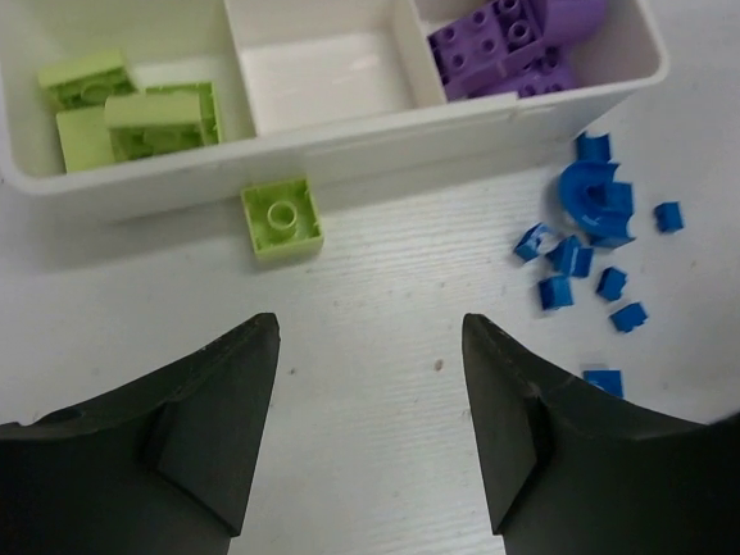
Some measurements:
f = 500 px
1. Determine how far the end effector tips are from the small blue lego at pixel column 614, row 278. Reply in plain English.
From the end effector fingertips to the small blue lego at pixel column 614, row 278 it is 0.170 meters.
